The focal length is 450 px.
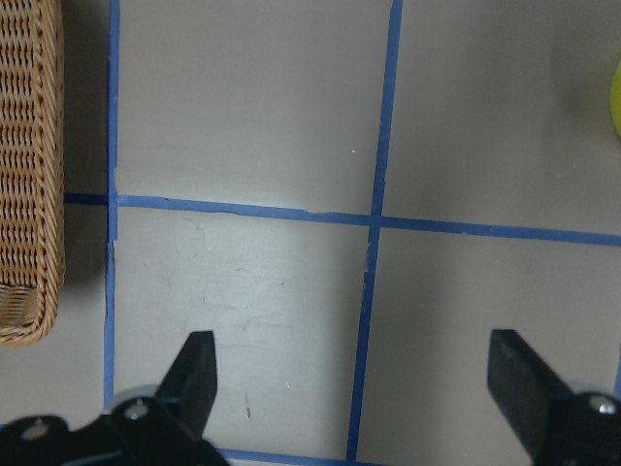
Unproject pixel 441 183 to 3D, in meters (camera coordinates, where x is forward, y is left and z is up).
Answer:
(0.407, -0.117, 0.046)

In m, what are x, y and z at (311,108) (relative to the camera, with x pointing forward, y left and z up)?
(0.407, 0.001, 0.115)

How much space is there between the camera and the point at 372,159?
1.340 ft

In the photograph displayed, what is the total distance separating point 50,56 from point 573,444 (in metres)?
0.403

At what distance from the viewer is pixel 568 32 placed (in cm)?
39.2

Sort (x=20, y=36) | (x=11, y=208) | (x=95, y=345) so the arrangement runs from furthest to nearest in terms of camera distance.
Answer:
(x=95, y=345)
(x=11, y=208)
(x=20, y=36)

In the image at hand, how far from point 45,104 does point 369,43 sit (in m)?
0.271

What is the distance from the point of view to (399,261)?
0.415 m

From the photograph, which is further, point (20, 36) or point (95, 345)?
point (95, 345)

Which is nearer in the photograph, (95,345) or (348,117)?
(348,117)

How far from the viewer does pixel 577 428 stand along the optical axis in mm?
95

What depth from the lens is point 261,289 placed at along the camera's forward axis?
0.424 metres

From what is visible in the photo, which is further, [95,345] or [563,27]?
[95,345]

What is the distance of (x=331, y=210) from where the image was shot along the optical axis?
1.355ft

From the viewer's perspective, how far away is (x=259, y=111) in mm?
410

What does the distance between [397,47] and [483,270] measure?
0.215 meters

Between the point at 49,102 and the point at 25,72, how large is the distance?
71 millimetres

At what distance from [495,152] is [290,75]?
0.196 m

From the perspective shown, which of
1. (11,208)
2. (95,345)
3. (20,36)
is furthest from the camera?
(95,345)

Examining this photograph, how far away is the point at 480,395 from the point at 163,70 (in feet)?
1.379

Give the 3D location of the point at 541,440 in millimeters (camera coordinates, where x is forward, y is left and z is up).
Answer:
(104, -53, -48)

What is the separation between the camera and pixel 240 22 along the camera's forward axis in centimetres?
40.4

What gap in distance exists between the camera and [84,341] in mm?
436
